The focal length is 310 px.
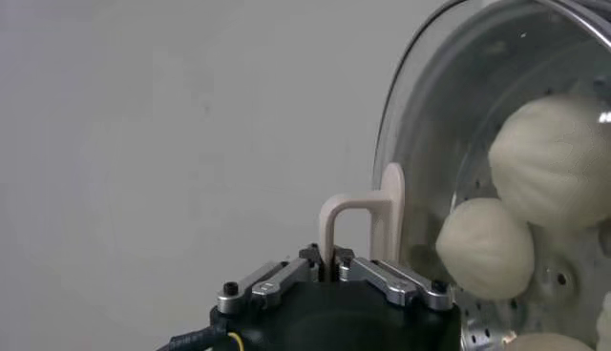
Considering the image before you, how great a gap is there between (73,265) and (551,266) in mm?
623

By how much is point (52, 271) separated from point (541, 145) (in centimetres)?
66.0

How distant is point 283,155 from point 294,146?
2.3 centimetres

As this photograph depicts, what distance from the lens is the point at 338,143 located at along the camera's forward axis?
48.0cm

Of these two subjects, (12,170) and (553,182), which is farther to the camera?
(12,170)

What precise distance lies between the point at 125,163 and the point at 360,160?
1.199ft

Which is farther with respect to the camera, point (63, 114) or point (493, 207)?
point (63, 114)

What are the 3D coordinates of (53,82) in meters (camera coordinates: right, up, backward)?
(-0.391, 0.147, -0.477)

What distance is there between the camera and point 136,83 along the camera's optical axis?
1.552ft

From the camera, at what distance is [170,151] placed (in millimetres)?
482

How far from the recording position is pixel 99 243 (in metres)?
0.50

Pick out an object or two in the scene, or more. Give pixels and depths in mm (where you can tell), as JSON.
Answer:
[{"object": "cover", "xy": [430, 124]}, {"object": "baozi", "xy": [484, 248], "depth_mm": 220}, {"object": "white handle", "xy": [367, 224]}]

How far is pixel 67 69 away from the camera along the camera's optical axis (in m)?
0.47

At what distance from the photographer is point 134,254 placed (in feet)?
1.64

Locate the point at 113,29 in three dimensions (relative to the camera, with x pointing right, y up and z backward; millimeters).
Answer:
(-293, 224, -466)

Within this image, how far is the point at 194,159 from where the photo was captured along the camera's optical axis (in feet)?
1.58

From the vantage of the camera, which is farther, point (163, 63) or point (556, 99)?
point (163, 63)

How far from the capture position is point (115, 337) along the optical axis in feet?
1.67
